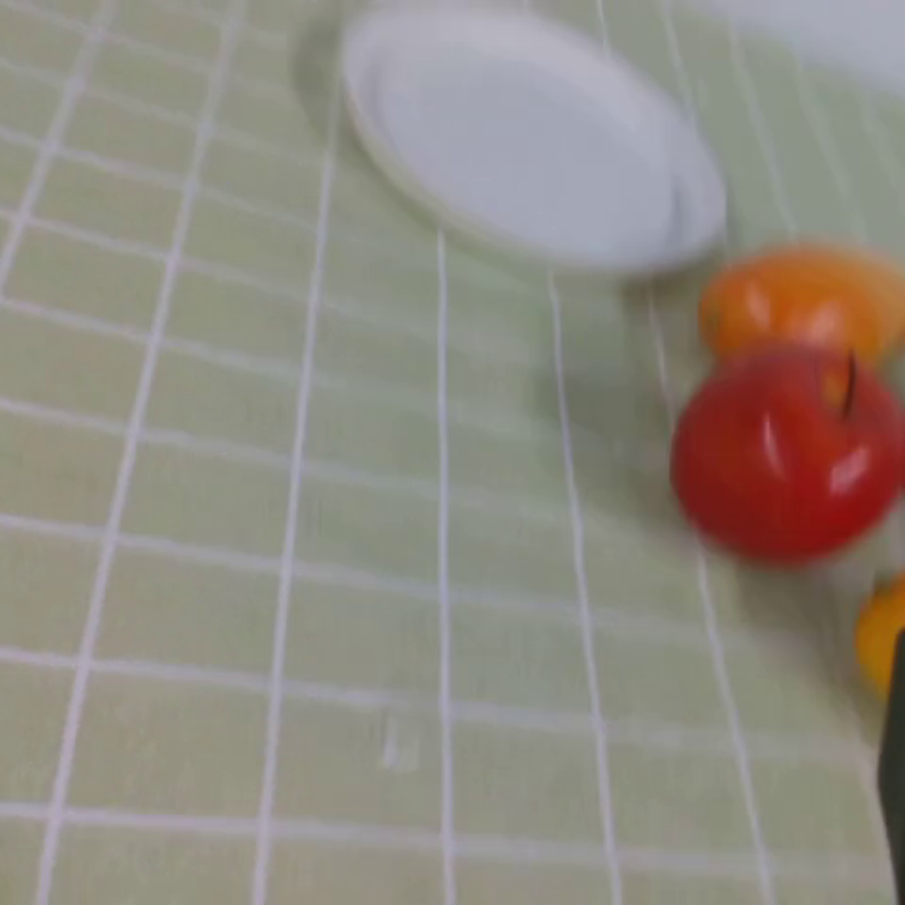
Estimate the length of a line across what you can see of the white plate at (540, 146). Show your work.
Real size ≈ 18.4 cm
Endpoints: (343, 64), (725, 210)
Apparent size = √((725 - 343)² + (210 - 64)²) = 409 px
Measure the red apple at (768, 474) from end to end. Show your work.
Real size ≈ 7.8 cm
Endpoints: (709, 534), (870, 372)
Apparent size = √((870 - 709)² + (534 - 372)²) = 228 px
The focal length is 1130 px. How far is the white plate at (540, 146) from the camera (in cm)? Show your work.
Distance from the camera = focal length · real size / apparent size = 1130 · 18.4 / 409 = 50.8 cm
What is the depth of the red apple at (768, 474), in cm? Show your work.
Distance from the camera = focal length · real size / apparent size = 1130 · 7.8 / 228 = 38.7 cm
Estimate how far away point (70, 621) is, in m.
0.294
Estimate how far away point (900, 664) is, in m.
0.108
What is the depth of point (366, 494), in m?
0.357
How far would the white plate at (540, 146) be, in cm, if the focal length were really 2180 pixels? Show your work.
Distance from the camera = focal length · real size / apparent size = 2180 · 18.4 / 409 = 98.1 cm
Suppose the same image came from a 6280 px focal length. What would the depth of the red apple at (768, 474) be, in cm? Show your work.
Distance from the camera = focal length · real size / apparent size = 6280 · 7.8 / 228 = 214.8 cm
